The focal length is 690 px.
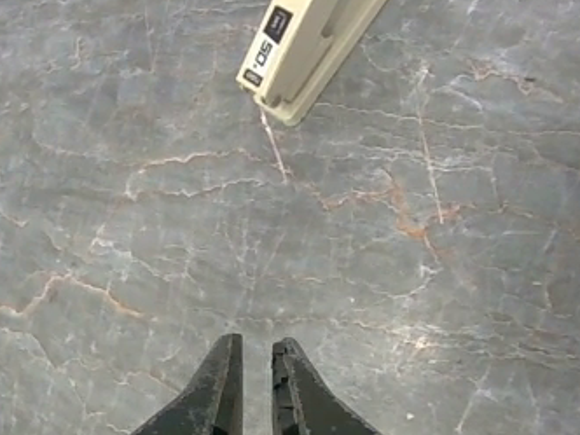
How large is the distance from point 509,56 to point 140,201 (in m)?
0.223

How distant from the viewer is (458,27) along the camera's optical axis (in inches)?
13.89

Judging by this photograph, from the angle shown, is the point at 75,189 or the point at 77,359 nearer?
the point at 77,359

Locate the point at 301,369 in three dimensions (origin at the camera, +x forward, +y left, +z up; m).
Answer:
(0.122, -0.002, -0.027)

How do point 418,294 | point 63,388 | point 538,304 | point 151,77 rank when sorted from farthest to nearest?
point 151,77
point 63,388
point 418,294
point 538,304

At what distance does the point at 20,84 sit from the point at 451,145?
322 mm

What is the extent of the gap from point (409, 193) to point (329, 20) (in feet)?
0.354

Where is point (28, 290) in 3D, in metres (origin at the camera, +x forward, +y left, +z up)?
(0.443, 0.173, -0.048)

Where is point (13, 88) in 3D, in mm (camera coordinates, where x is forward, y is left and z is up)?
(498, 202, 94)

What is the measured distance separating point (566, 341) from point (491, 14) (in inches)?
6.39

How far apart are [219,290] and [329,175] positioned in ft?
0.287

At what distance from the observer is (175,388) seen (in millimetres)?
375

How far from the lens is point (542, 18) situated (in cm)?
33.5

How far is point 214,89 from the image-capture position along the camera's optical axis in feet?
1.355

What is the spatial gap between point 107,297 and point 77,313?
0.083 ft

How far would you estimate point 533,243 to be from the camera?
310mm

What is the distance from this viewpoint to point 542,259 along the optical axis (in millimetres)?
307

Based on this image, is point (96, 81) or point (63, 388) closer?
point (63, 388)

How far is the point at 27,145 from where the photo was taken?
1.565 ft

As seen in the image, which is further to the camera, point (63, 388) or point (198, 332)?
point (63, 388)

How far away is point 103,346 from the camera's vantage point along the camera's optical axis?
404 mm

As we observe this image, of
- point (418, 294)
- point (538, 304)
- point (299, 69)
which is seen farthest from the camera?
point (299, 69)

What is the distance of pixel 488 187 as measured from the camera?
12.83 inches
